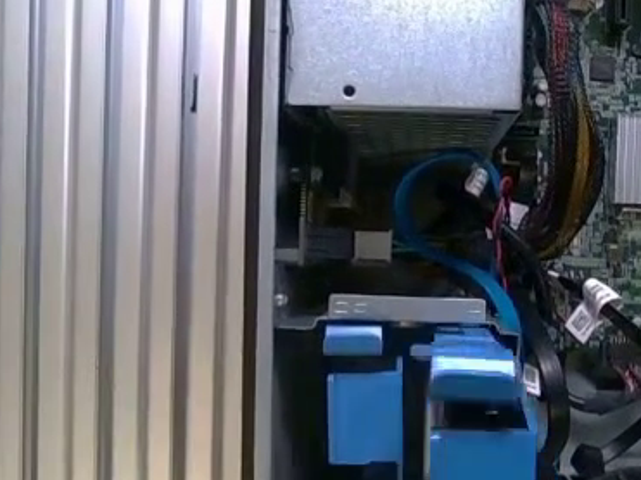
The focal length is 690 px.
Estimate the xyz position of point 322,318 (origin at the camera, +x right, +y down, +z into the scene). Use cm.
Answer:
(0.1, 2.2, 19.2)

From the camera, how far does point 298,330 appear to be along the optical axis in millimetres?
194

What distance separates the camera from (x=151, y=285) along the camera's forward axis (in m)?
0.361

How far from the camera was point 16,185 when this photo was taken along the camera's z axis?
1.215ft

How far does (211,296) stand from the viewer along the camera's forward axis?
35.7 centimetres

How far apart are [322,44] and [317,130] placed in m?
0.032

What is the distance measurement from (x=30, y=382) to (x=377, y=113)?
10.61 inches

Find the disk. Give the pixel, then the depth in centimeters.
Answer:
[472,463], 12.6 centimeters

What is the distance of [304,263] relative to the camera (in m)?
0.206

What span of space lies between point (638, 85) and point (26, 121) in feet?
0.997

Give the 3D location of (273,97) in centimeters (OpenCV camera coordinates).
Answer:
(-1.2, -3.7, 18.2)

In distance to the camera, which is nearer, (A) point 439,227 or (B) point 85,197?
(A) point 439,227

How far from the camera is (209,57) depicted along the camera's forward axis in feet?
1.189

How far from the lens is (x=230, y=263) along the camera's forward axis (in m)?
0.357

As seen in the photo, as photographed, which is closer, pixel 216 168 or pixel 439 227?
pixel 439 227

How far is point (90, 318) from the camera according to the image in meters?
0.364

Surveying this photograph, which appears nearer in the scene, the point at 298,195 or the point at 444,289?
the point at 298,195

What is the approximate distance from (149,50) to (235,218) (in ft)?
0.315
